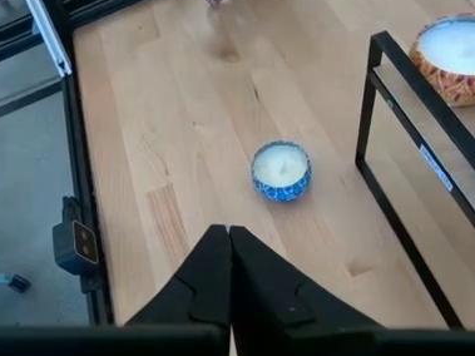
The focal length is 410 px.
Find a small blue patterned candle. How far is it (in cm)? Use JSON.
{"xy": [282, 164], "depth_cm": 42.9}
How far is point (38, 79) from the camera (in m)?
2.002
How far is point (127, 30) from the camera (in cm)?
65.8
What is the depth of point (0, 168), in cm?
176.2
